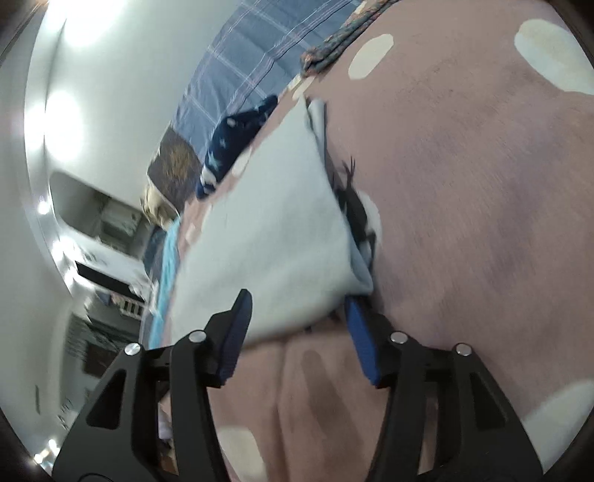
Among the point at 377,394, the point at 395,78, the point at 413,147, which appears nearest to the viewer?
the point at 377,394

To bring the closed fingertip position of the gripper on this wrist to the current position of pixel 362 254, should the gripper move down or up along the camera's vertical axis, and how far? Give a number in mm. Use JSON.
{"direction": "up", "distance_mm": 26}

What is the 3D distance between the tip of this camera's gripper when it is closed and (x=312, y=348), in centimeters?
3.0

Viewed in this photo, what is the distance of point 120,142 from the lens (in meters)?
1.255

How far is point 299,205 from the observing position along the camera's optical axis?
0.574ft

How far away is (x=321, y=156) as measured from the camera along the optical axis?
0.190 metres

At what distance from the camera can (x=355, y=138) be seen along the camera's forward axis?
160mm

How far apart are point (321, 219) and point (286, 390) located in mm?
113

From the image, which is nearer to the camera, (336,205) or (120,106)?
(336,205)

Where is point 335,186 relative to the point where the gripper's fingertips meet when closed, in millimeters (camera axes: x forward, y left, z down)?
(36, -27, -73)

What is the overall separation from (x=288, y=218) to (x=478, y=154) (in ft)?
0.461

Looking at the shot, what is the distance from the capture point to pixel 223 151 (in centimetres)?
49.9

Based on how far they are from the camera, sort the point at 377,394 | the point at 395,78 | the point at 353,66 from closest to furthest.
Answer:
the point at 377,394, the point at 395,78, the point at 353,66

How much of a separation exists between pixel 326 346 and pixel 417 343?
0.184 ft

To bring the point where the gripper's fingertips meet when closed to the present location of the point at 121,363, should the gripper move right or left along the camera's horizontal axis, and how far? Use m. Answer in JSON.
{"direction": "left", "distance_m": 0.060}

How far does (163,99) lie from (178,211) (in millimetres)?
785

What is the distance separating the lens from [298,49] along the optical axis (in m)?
0.718

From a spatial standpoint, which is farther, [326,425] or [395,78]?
[395,78]

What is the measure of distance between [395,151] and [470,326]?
10.5cm

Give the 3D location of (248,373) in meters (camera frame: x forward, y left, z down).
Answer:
(0.155, 0.039, 0.109)

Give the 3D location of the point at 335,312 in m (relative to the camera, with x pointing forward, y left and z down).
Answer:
(0.118, -0.020, 0.041)

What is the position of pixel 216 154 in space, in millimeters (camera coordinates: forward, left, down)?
(518, 201, -202)

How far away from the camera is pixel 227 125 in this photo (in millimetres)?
443

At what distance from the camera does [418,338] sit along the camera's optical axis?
78 millimetres

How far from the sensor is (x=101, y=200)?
3.071 m

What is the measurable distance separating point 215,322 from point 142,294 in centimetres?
363.9
